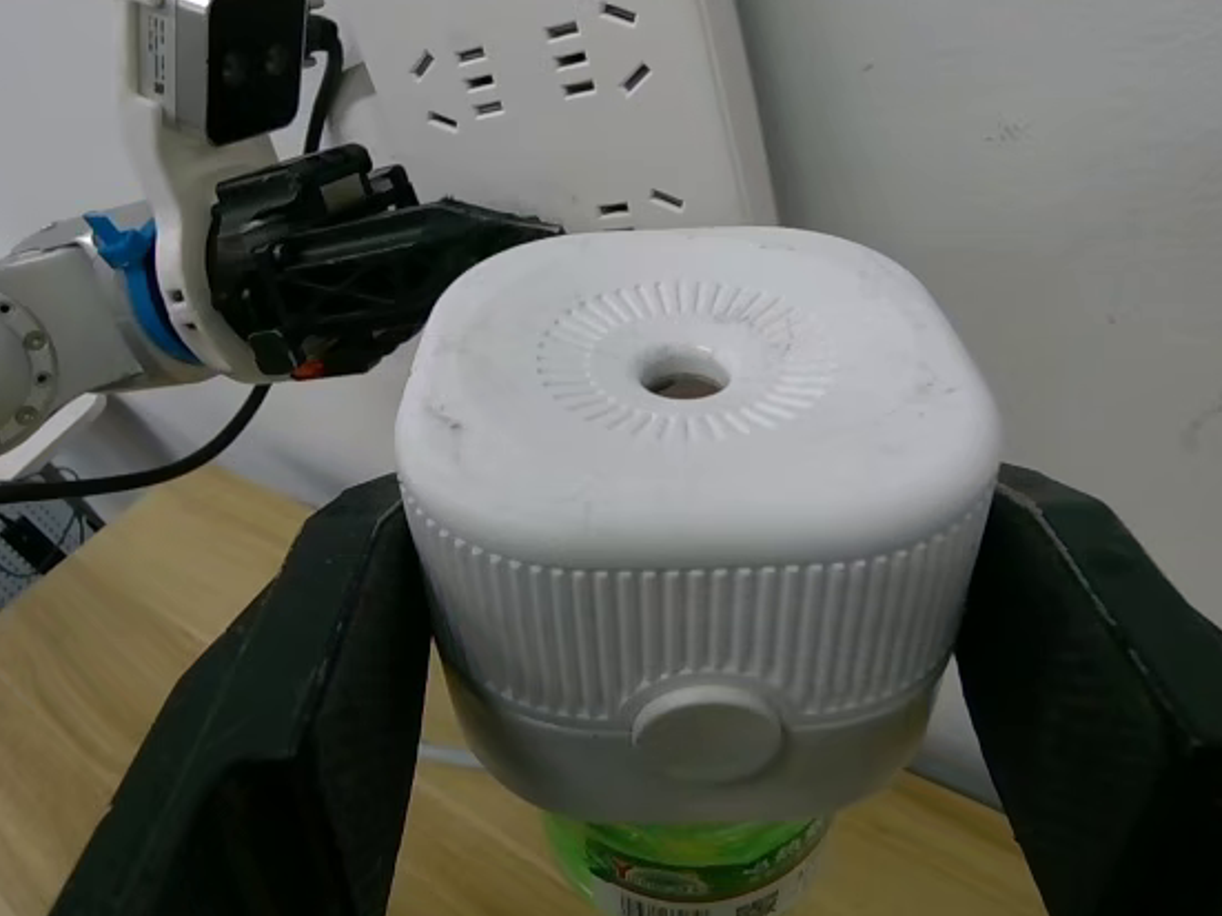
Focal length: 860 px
In camera coordinates, the small bottle at <644, 872> has a depth of 92 millimetres.
The white ribbed mosquito repellent heater at <699, 455> measures 49 millimetres across.
